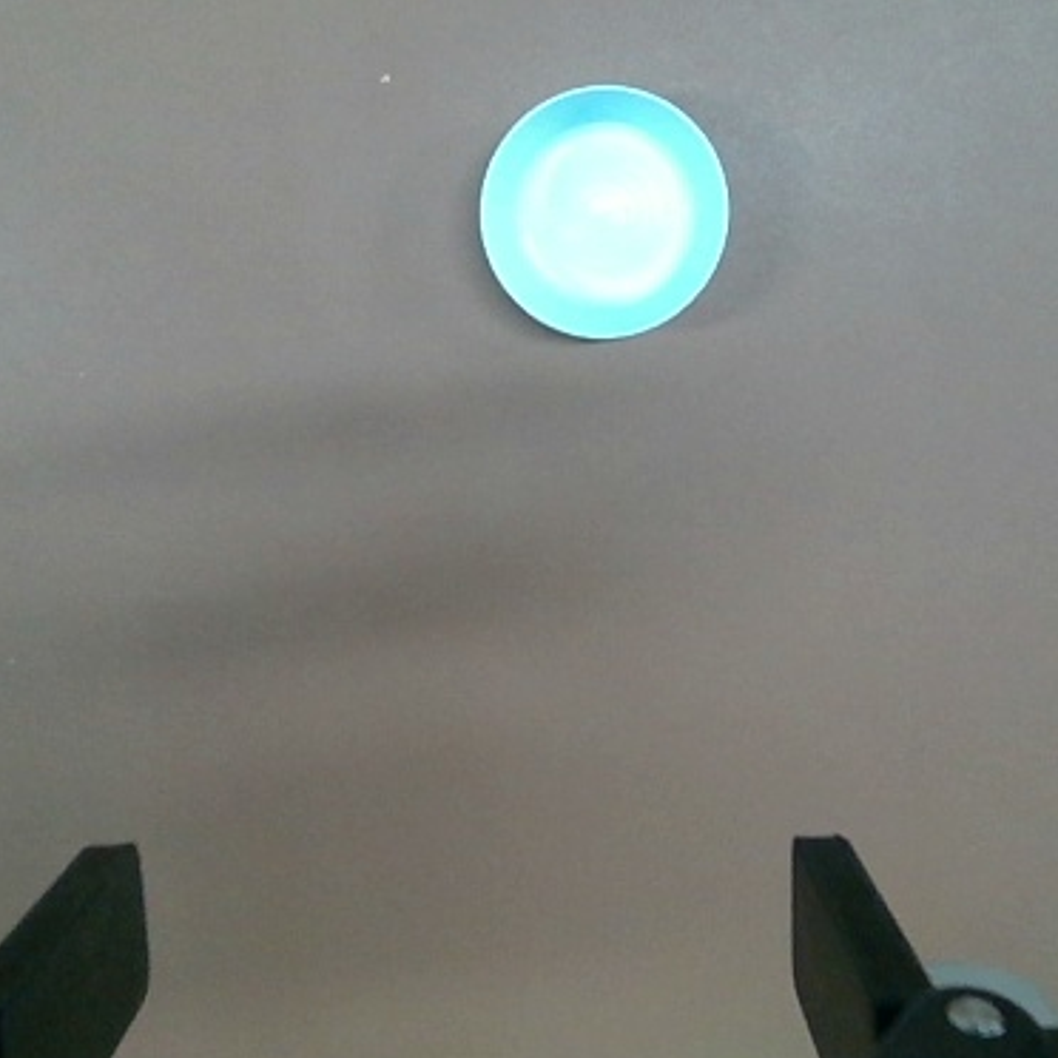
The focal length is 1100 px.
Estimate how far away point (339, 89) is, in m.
0.57
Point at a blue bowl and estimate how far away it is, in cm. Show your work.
Pixel: (607, 197)
Edge pixels: (604, 86), (604, 337)
Size in the image = 337 - 86 = 251 px
Real size ≈ 12.5 cm
Distance from the camera = focal length · real size / size in the image = 1100 · 12.5 / 251 = 54.8 cm
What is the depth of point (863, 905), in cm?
12.6
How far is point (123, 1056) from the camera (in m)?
0.70
